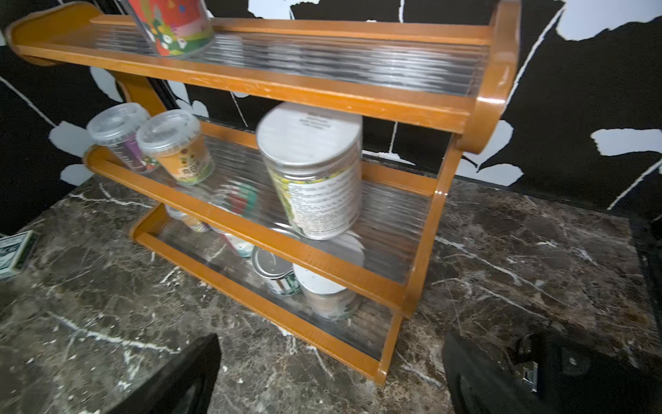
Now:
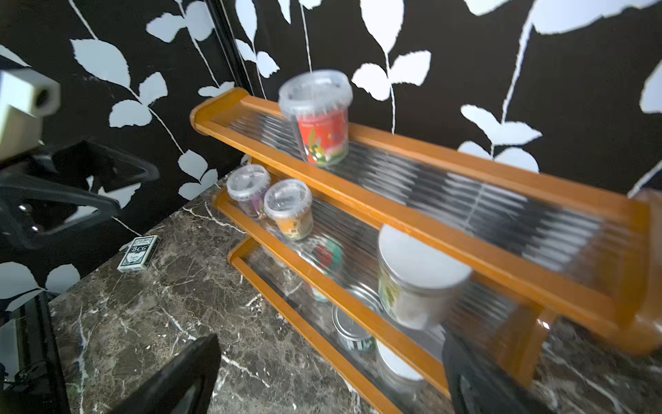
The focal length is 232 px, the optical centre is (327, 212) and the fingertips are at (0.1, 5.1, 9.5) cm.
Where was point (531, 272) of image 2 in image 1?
[393, 94]
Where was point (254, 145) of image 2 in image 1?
[96, 52]
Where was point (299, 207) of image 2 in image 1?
[181, 136]
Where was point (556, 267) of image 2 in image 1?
[420, 91]
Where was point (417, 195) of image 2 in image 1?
[302, 66]
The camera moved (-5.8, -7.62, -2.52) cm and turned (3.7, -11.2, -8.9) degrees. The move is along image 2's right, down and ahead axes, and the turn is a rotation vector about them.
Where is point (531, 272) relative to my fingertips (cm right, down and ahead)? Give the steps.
In image 1: (393, 94)
Lens distortion: small
Corrected for the turn = (393, 94) rotated by (-3.7, 11.2, 8.9) degrees = (461, 119)
Parallax in y = 119 - 272 = -153 px
Pixels from centre = 119 - 212 = -93 px
Depth = (focal length · move down - pixels from centre · move ahead) / parallax = (232 · (-7.62) - (-93) · (-2.52)) / (-153) = (-1767.84 - 234.36) / (-153) = -2002.2 / (-153) = 13.1 cm
Right of the camera ≈ 11.5 cm
Down from the camera ≈ 3.1 cm
Offset = (right, down, depth) - fingertips = (11.5, 3.1, 13.1) - (0.1, 5.1, 9.5) = (11.4, -2.0, 3.6) cm
If I closed now, would that point be between the fingertips? no
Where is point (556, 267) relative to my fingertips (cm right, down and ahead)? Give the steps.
In image 1: (420, 91)
Lens distortion: small
Corrected for the turn = (420, 91) rotated by (-3.7, 11.2, 8.9) degrees = (493, 118)
Parallax in y = 118 - 267 = -149 px
Pixels from centre = 118 - 212 = -94 px
Depth = (focal length · move down - pixels from centre · move ahead) / parallax = (232 · (-7.62) - (-94) · (-2.52)) / (-149) = (-1767.84 - 236.88) / (-149) = -2004.72 / (-149) = 13.5 cm
Right of the camera ≈ 13.3 cm
Down from the camera ≈ 3.0 cm
Offset = (right, down, depth) - fingertips = (13.3, 3.0, 13.5) - (0.1, 5.1, 9.5) = (13.2, -2.1, 4.0) cm
If I closed now, would that point be between the fingertips? no
